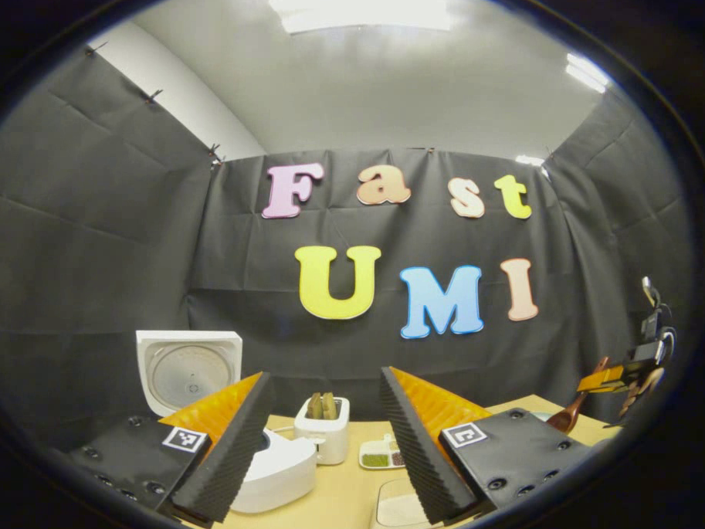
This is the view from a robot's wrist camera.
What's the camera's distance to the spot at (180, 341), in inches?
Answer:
around 16 in
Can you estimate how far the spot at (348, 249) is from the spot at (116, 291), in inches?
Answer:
around 38 in
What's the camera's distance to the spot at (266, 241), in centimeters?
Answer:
around 107 cm
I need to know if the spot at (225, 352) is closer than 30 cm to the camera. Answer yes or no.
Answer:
no
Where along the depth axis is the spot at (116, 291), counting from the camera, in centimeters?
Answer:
around 58 cm
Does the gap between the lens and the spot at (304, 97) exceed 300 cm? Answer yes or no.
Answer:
no
